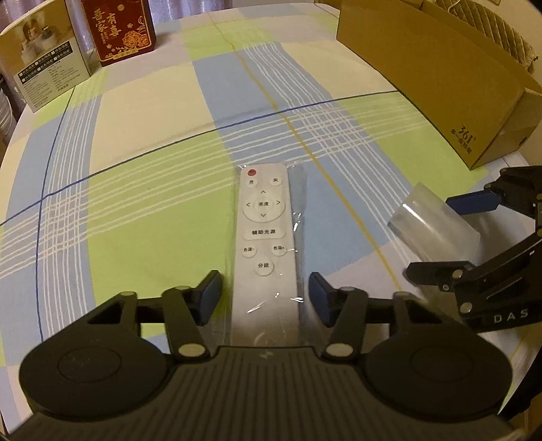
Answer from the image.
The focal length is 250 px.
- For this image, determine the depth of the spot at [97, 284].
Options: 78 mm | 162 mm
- 162 mm
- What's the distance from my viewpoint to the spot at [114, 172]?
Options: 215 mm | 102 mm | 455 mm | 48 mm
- 215 mm
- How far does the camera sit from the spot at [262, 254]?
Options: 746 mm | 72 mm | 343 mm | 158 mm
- 158 mm
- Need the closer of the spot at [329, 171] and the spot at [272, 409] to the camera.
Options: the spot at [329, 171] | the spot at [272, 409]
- the spot at [272, 409]
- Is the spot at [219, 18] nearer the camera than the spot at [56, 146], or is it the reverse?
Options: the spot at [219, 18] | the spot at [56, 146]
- the spot at [56, 146]
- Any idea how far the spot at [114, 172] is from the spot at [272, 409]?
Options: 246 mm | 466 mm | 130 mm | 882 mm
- 246 mm
